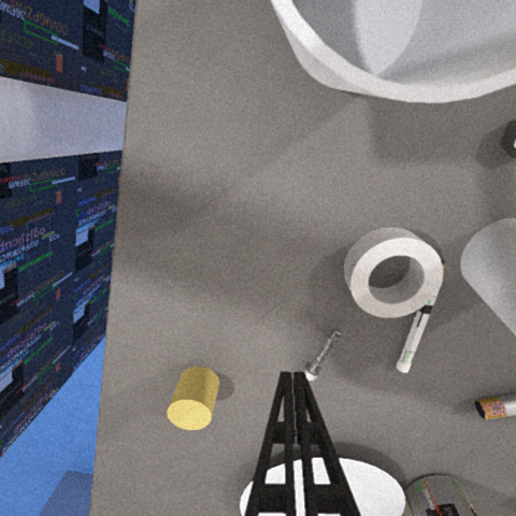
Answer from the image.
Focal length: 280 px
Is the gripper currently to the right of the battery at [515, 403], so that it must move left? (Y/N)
N
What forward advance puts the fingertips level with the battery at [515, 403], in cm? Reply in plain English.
The forward distance from the fingertips along the tool axis to the battery at [515, 403] is 4.0 cm.
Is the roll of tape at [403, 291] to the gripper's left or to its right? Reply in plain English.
For alignment with the roll of tape at [403, 291], the direction of travel is right.
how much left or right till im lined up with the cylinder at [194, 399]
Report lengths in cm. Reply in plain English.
Lining my fingers up with the cylinder at [194, 399] takes a sideways move of 6.4 cm left.
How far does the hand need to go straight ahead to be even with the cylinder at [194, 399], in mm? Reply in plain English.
For the fingertips to be even with the cylinder at [194, 399], the arm must advance 25 mm.
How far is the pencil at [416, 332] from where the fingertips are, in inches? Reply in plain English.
From the fingertips, the distance to the pencil at [416, 332] comes to 3.9 in.
